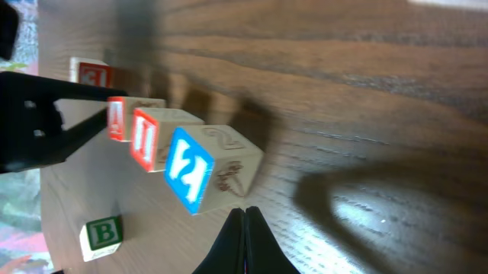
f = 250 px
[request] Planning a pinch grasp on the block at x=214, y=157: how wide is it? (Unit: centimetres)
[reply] About 4.1 cm.
